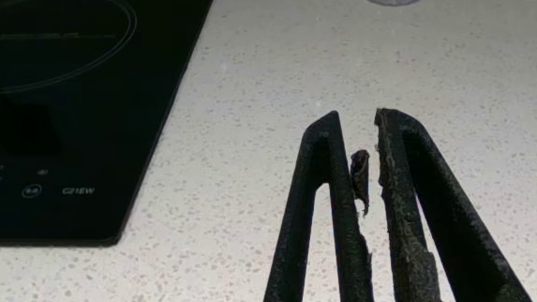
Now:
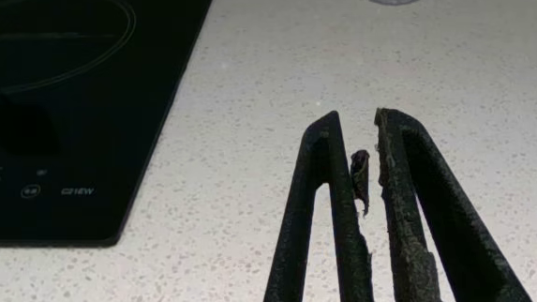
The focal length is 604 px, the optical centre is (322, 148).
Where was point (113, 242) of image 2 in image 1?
[114, 241]
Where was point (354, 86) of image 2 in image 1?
[354, 87]
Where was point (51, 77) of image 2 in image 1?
[52, 77]
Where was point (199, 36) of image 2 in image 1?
[199, 36]
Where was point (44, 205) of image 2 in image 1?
[45, 205]
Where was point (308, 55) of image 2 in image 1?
[308, 56]
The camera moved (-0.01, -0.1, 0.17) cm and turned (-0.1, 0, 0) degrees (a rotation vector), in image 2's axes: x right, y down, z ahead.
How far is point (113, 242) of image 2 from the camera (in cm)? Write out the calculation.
In image 1: (114, 241)
Lens distortion: small
Without the rotation = (114, 241) rotated by (0.1, 0, 0) degrees = (114, 240)
Disparity in y = 240 - 242 = -2 px, too small to triangulate
Estimated depth ≈ 35.0 cm
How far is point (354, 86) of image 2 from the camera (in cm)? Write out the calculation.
In image 1: (354, 87)
Lens distortion: small
Without the rotation = (354, 87) rotated by (0.1, 0, 0) degrees = (354, 86)
Disparity in x = 354 - 354 = 0 px, too small to triangulate
Estimated depth ≈ 47.0 cm
